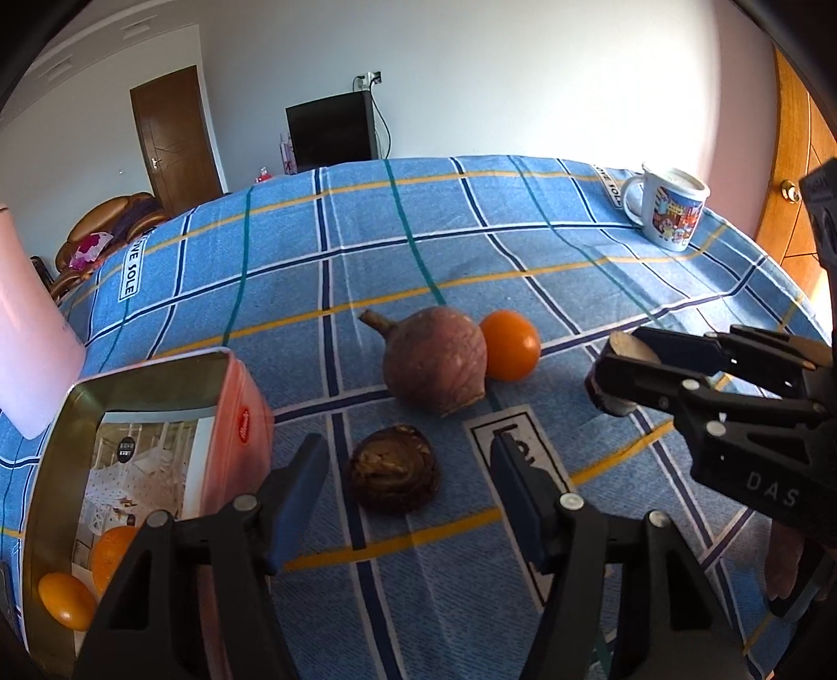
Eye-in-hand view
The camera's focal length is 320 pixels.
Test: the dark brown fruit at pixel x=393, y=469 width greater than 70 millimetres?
no
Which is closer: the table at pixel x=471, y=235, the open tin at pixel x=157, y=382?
open tin
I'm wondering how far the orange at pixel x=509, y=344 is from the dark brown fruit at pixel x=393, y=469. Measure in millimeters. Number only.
82
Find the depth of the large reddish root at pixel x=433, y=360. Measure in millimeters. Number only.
127
